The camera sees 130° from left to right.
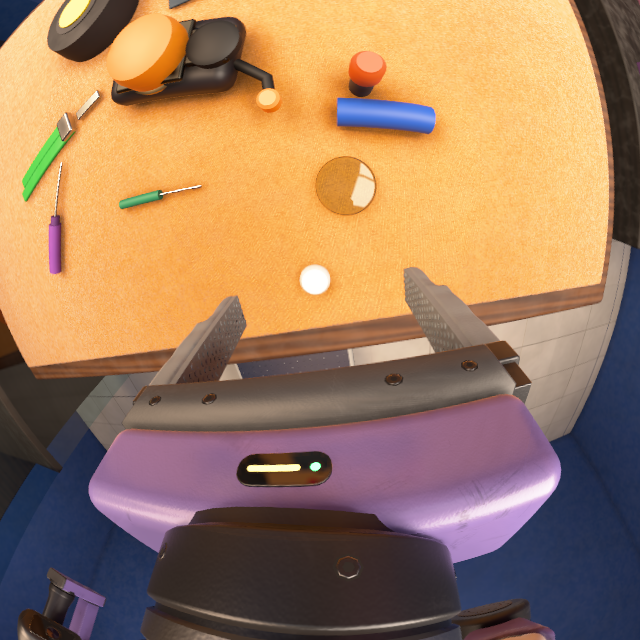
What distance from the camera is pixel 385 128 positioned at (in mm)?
292

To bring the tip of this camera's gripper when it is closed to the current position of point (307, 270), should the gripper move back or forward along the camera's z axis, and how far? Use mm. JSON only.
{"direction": "forward", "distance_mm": 208}

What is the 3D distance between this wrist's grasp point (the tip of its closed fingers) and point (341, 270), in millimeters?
228

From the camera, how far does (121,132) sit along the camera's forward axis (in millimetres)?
298

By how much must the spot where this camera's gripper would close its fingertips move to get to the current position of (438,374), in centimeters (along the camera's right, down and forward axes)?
(2.9, 2.8, -11.9)

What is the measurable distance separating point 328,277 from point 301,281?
3.9 cm

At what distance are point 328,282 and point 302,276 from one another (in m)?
0.04

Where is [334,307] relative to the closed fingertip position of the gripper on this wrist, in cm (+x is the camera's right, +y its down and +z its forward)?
(2.1, -0.4, 24.6)

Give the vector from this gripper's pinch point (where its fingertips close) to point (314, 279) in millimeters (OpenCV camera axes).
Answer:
(-9, -42, 209)

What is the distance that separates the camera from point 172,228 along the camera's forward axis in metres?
0.38

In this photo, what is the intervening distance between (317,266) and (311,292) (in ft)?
0.13

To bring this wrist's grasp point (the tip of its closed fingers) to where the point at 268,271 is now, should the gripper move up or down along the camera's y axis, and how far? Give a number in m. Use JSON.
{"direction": "up", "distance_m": 0.057}

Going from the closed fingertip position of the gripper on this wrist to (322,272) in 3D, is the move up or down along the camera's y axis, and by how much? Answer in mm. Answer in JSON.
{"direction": "up", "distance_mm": 52}

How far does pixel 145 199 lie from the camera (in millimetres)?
339

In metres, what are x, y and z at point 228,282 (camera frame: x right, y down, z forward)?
(-0.141, -0.058, 0.415)

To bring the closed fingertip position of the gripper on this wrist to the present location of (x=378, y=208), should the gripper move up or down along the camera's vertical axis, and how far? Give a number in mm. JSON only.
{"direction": "up", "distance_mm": 138}

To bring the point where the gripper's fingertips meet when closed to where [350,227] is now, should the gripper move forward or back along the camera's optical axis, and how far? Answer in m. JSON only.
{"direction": "forward", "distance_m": 0.190}

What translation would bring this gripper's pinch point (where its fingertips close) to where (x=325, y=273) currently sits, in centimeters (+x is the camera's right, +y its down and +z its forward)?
(0.7, -5.1, 20.9)

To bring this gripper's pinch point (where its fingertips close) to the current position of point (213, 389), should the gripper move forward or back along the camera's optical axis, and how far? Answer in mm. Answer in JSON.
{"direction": "back", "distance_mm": 108}

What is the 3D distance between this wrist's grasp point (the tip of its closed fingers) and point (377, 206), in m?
0.24
